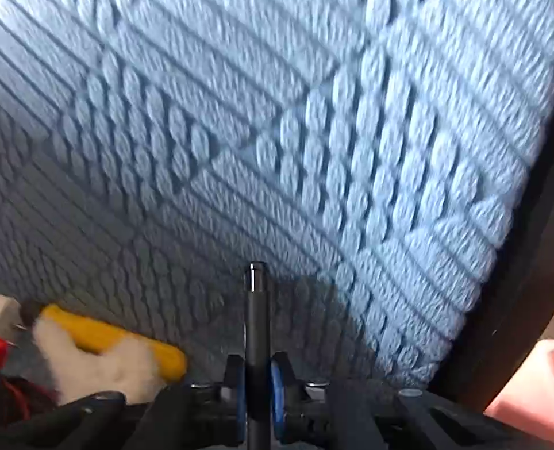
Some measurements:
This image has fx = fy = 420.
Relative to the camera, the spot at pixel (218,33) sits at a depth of 12.3 centimeters.
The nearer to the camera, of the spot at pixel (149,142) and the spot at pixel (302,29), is the spot at pixel (302,29).
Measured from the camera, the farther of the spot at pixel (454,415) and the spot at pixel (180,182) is the spot at pixel (180,182).
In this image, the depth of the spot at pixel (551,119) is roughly 10.1 centimeters.
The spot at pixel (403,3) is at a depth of 10.1 centimeters.
